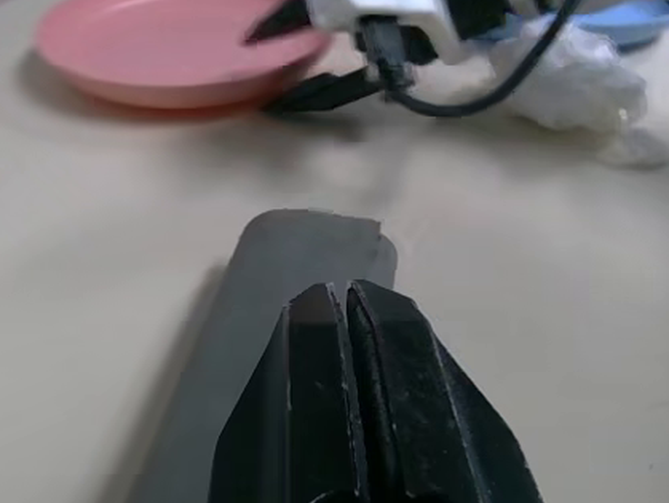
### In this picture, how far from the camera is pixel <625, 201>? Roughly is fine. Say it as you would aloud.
Thirty centimetres

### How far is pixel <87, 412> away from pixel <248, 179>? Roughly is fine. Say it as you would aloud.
Fourteen centimetres

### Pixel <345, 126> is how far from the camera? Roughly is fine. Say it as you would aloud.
Thirty-four centimetres

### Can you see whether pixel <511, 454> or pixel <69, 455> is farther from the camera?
Pixel <69, 455>

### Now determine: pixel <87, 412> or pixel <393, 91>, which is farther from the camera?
Pixel <393, 91>

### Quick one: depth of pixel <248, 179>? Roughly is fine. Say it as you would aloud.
Thirty-one centimetres

